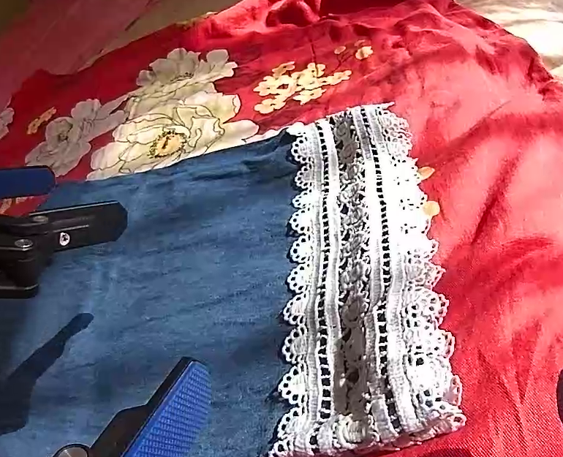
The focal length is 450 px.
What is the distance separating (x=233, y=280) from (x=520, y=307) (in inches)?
5.53

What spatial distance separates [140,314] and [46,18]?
1.021 meters

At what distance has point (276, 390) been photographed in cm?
17.7

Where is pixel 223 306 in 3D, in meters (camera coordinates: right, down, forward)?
(-0.030, 0.038, 0.222)

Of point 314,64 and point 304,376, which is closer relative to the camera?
point 304,376

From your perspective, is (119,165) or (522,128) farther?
(119,165)

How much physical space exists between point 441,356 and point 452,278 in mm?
58

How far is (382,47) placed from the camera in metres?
0.397

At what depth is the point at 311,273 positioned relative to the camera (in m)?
0.213

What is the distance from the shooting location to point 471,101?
290 millimetres

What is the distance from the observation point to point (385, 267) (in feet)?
0.601

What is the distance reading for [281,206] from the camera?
0.845 ft

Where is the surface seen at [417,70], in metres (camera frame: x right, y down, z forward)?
(0.101, -0.123, 0.320)

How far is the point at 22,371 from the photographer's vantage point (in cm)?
24.3

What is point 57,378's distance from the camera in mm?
229

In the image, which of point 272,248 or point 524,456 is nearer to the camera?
point 524,456

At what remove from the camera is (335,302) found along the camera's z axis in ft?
0.618

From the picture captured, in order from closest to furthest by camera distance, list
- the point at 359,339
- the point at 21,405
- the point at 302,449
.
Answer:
the point at 302,449
the point at 359,339
the point at 21,405

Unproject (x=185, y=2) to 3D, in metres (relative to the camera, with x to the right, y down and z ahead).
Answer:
(-0.273, -0.573, 1.041)

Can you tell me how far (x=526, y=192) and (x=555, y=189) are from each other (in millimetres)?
24

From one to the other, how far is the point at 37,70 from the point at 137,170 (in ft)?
2.013

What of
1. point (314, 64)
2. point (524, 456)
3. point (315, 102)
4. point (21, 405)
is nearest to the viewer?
point (524, 456)

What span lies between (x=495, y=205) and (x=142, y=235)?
0.706ft
